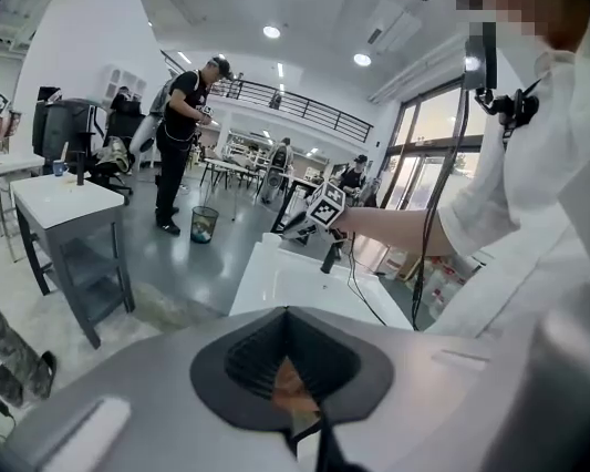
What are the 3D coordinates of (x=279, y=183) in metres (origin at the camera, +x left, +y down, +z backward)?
(0.311, -1.068, -3.267)

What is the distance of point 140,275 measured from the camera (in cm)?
78.4

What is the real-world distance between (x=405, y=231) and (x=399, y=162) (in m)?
5.012

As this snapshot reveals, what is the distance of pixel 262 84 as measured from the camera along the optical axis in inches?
178.65

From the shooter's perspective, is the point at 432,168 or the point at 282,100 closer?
the point at 432,168

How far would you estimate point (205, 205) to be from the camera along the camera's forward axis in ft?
7.184

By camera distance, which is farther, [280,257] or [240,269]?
[240,269]

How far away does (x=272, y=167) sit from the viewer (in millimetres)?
3039

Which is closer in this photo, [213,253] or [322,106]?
[213,253]

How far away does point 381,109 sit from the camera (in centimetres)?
472.4

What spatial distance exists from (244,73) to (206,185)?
4.979m

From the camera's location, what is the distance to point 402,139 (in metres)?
4.104

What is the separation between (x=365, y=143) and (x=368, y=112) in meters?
1.204

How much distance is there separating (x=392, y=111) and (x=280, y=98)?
383.2 centimetres

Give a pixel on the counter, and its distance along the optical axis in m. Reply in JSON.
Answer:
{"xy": [290, 279], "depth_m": 0.549}

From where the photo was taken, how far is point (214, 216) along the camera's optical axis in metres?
1.330

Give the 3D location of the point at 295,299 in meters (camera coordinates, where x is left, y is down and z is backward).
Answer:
(-0.001, 0.185, -0.469)

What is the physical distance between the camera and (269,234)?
0.625 meters
